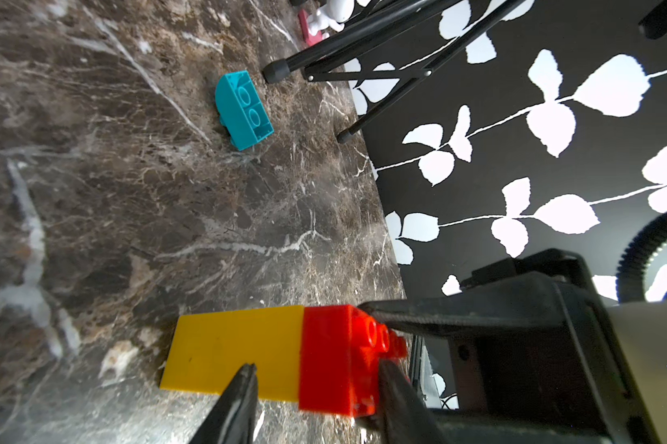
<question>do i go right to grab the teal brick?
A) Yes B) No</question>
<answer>B</answer>
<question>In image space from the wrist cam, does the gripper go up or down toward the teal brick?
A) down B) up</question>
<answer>B</answer>
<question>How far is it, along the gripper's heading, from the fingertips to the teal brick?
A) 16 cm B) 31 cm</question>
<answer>A</answer>
